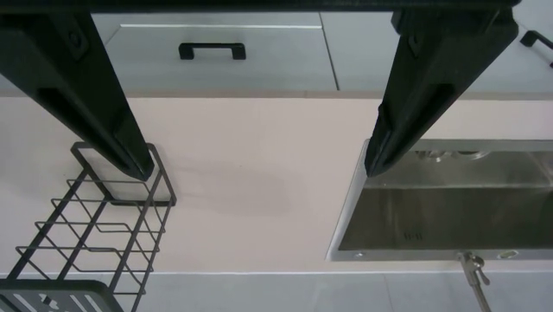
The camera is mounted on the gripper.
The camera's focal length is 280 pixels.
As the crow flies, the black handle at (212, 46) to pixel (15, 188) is 40.4 cm.
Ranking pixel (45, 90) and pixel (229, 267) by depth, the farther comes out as pixel (229, 267).
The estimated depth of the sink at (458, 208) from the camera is 72.1 cm.
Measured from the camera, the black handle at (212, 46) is 43.2 cm away.
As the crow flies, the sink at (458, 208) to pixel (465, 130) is 43.0 cm.
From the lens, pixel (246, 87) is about 35.9 cm away.
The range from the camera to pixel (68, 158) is 40.8 cm.
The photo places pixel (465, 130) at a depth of 38.4 cm.
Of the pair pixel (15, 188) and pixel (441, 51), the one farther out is pixel (15, 188).
